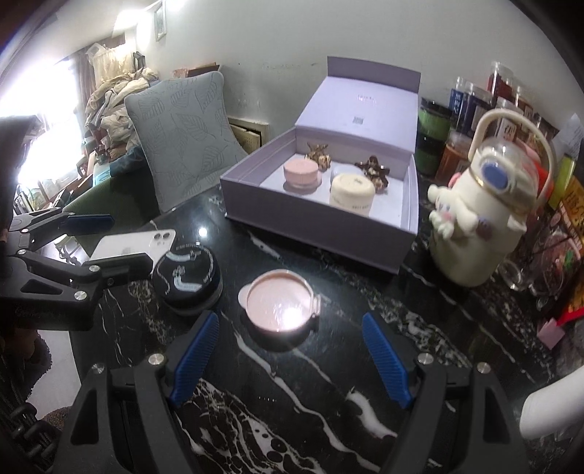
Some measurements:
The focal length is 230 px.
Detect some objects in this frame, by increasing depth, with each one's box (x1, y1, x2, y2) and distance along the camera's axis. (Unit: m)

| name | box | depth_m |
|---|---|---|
| pink round compact | [238, 269, 320, 333] | 0.185 |
| pink round compact | [284, 158, 322, 188] | 0.295 |
| green jar | [418, 98, 452, 142] | 0.301 |
| green jar | [414, 131, 445, 177] | 0.347 |
| lavender gift box | [221, 57, 420, 273] | 0.358 |
| gray cushioned chair | [124, 71, 246, 212] | 0.719 |

